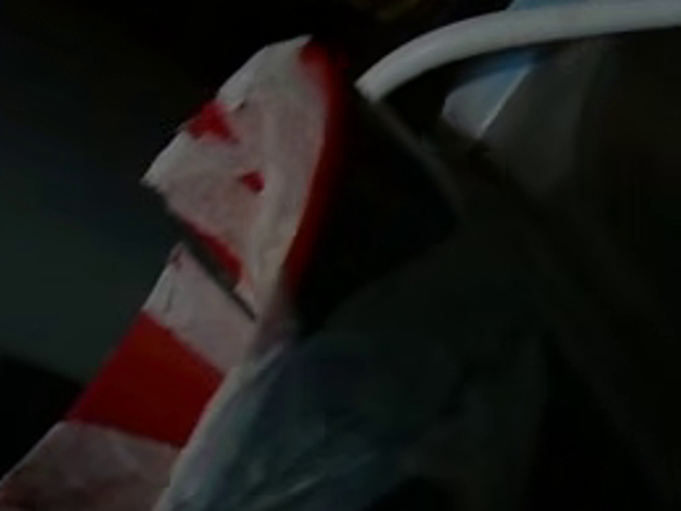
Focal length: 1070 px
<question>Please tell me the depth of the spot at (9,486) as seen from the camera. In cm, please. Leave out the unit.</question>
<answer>24.3</answer>
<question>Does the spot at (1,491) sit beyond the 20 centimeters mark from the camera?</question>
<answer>yes</answer>
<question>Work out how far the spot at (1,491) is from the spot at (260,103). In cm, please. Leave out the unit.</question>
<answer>10.8</answer>
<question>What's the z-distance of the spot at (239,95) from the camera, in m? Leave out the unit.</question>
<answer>0.204</answer>
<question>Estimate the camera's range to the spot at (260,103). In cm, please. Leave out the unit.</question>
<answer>19.6</answer>
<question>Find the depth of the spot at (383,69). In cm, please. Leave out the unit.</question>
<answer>34.0</answer>
